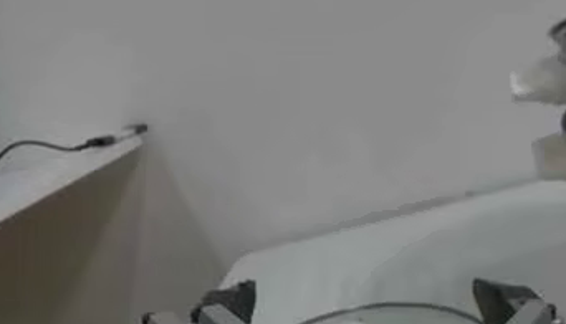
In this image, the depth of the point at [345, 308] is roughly 0.549 m.
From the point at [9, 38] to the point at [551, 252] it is 0.745 m.
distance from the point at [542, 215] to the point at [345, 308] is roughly 0.250 m
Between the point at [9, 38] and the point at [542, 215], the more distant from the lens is the point at [9, 38].
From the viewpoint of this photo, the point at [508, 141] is 0.689 m away.
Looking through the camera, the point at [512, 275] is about 0.499 m away.
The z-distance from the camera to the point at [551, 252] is 0.512 m.
